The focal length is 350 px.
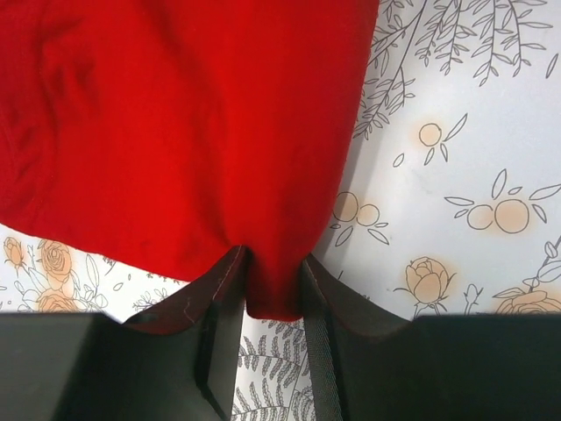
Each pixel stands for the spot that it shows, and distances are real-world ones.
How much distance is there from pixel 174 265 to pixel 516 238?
0.148 meters

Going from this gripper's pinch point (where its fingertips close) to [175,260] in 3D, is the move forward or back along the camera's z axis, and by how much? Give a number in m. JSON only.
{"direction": "forward", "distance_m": 0.023}

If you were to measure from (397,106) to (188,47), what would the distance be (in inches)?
3.76

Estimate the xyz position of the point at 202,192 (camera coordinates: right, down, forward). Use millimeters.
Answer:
(-34, -10, 162)

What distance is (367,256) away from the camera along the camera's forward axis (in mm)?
145

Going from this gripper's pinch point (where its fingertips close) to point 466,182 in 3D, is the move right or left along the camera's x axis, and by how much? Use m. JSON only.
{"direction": "right", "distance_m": 0.074}

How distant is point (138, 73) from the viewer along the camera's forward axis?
0.162 metres

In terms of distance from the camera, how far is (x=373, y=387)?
0.154 feet

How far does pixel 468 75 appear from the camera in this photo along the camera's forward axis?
0.124 meters

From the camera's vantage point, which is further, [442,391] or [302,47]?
[302,47]

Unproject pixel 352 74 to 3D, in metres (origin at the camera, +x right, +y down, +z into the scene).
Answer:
(0.029, -0.051, 0.127)

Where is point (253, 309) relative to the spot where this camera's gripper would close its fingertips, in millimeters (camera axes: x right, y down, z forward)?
(-7, 25, 4)

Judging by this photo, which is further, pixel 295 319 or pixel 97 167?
pixel 97 167

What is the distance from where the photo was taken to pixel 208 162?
0.159 m

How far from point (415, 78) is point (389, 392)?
0.398ft

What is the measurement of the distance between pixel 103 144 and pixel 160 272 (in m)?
0.073

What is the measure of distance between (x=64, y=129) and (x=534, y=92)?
21.4 centimetres

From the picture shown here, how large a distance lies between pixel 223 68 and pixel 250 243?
0.075m

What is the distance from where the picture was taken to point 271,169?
138 mm

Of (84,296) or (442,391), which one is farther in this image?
(84,296)

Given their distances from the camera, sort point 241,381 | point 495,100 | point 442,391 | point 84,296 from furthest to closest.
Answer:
point 84,296 → point 241,381 → point 495,100 → point 442,391

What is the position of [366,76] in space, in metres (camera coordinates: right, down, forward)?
(0.037, -0.054, 0.136)

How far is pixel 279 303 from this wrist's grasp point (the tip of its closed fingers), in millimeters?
21

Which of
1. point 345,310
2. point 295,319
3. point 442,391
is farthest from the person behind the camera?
point 295,319

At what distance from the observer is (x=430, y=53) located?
127 mm

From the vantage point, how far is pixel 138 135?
16.9 centimetres

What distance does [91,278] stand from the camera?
20.4 centimetres
